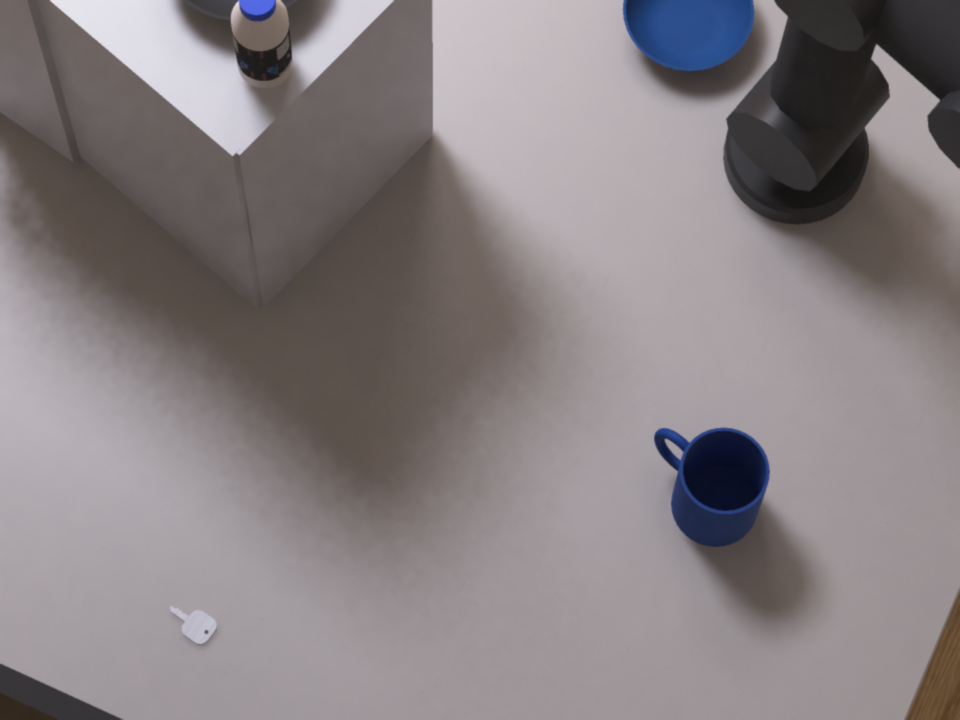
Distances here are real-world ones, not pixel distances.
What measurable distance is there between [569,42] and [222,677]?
0.715 meters

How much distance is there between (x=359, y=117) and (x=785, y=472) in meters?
0.525

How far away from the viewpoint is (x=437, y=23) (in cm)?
314.1

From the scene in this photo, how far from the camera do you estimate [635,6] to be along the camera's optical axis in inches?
123.22

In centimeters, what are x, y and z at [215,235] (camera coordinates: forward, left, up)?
(293.9, 24.3, 11.5)

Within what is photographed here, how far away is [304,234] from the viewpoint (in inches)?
117.61

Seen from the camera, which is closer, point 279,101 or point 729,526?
point 279,101

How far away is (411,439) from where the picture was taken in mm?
3004

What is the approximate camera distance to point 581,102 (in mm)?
3116

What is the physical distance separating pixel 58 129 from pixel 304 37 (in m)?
0.397

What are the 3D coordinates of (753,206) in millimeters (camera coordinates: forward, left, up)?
(3068, -263, 147)

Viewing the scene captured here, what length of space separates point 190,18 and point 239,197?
0.532 feet

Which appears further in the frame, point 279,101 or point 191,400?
point 191,400

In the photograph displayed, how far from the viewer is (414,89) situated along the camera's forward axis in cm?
295.3

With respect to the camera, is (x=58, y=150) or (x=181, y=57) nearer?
(x=181, y=57)

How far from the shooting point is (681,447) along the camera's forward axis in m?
2.906

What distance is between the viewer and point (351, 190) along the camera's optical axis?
301.2cm

